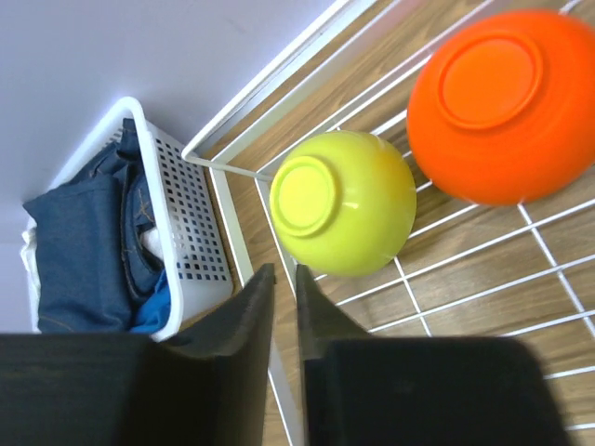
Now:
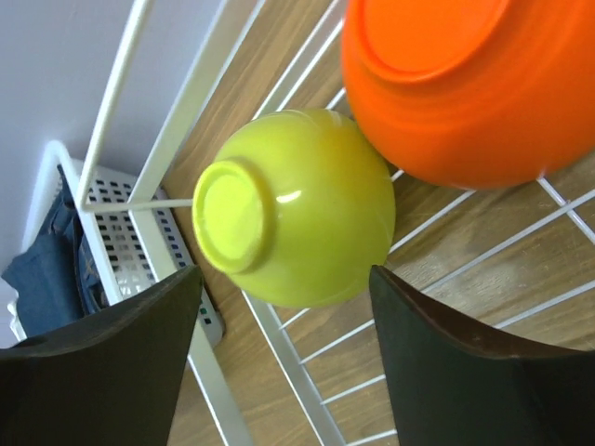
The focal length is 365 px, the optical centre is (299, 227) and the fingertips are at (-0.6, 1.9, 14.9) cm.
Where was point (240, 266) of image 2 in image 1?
[302, 232]
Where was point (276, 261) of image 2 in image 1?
[330, 234]
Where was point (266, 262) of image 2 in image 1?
[323, 233]
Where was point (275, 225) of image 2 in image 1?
[339, 208]
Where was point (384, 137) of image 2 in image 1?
[431, 158]
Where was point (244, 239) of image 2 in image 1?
[313, 214]
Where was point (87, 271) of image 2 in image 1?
[140, 212]
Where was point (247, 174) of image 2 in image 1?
[327, 169]
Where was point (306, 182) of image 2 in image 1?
[366, 182]
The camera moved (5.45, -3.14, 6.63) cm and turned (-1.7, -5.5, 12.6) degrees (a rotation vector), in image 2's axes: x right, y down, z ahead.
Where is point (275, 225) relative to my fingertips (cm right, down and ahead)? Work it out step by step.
Same point in image 1: (339, 208)
Lens distortion: small
With the camera's turn undone = (339, 208) rotated by (1.7, 5.5, -12.6) degrees = (368, 185)
Disparity in x = 368 - 275 = 93 px
Pixels from centre = 368 - 299 = 69 px
Depth = (focal length · move right - pixels from centre · move ahead) / disparity = (365 · 5.45 - 69 · 6.63) / 93 = (1989.25 - 457.47) / 93 = 1531.78 / 93 = 16.5 cm
Right of the camera = (x - centre x) · depth / focal length = (275 - 299) · 16.5 / 365 = -1.1 cm
Down from the camera = (y - centre y) · depth / focal length = (225 - 227) · 16.5 / 365 = -0.1 cm
Offset = (right, down, depth) - fingertips = (-1.1, -0.1, 16.5) - (-0.6, 1.9, 14.9) = (-0.5, -2.0, 1.6) cm
Between the fingers? no
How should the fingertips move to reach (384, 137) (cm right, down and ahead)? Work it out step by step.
Same point in image 1: (431, 158)
Lens distortion: small
With the camera's turn undone = (431, 158) rotated by (1.7, 5.5, -12.6) degrees = (452, 111)
Disparity in x = 452 - 384 = 68 px
Pixels from centre = 452 - 299 = 153 px
Depth = (focal length · move right - pixels from centre · move ahead) / disparity = (365 · 5.45 - 153 · 6.63) / 68 = (1989.25 - 1014.39) / 68 = 974.86 / 68 = 14.3 cm
Right of the camera = (x - centre x) · depth / focal length = (384 - 299) · 14.3 / 365 = 3.3 cm
Down from the camera = (y - centre y) · depth / focal length = (137 - 227) · 14.3 / 365 = -3.5 cm
Offset = (right, down, depth) - fingertips = (3.3, -3.5, 14.3) - (-0.6, 1.9, 14.9) = (3.9, -5.4, -0.6) cm
Between the fingers? no
